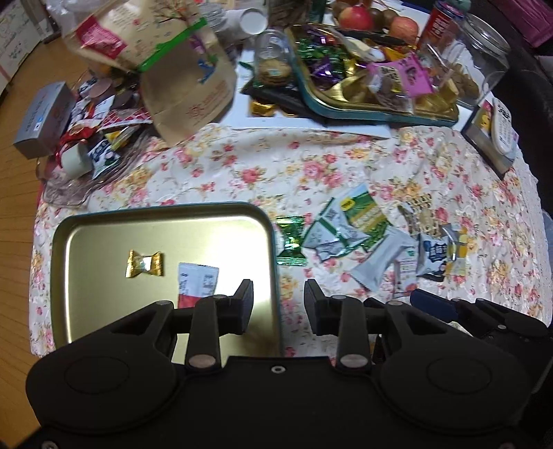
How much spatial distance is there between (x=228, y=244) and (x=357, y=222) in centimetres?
15.7

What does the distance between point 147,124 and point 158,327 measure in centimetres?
32.4

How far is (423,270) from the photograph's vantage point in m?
0.28

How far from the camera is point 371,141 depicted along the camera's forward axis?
348 millimetres

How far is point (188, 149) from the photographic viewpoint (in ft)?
0.98

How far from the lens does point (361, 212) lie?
1.004 ft

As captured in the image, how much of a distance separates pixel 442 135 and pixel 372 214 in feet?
0.67

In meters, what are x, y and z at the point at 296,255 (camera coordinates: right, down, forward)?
(0.019, 0.035, 0.294)

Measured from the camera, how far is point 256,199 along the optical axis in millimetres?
317

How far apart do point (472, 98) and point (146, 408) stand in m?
0.63

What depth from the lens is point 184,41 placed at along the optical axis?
0.25 m

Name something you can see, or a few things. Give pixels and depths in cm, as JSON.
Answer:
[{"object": "gold tin tray", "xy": [104, 311], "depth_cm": 26.3}, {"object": "floral cloth", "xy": [277, 166], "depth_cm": 33.3}]

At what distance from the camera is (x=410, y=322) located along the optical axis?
81 mm

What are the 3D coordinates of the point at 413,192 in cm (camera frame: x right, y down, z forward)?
(19.1, -4.6, 33.1)

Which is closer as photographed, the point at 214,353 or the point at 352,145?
the point at 214,353

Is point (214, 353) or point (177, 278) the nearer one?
point (214, 353)

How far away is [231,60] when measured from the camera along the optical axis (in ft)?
1.16

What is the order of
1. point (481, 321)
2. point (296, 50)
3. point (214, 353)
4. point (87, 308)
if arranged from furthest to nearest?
point (296, 50) → point (87, 308) → point (481, 321) → point (214, 353)
